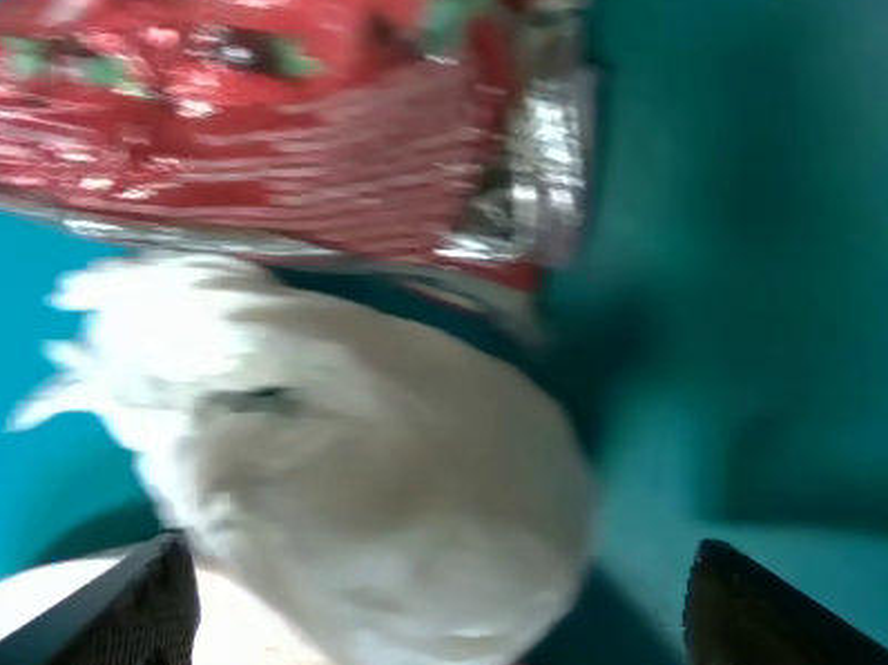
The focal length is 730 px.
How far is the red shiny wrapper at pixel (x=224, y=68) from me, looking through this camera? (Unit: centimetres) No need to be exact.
Depth: 9 centimetres.
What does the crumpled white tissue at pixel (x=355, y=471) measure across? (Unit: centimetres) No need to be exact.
4 centimetres, roughly.
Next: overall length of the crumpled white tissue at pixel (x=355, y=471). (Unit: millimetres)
83 millimetres or so.
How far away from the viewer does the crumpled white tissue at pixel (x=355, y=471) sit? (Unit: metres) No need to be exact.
About 0.09 metres.
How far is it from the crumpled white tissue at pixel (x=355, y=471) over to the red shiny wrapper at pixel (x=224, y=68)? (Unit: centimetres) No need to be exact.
~6 centimetres
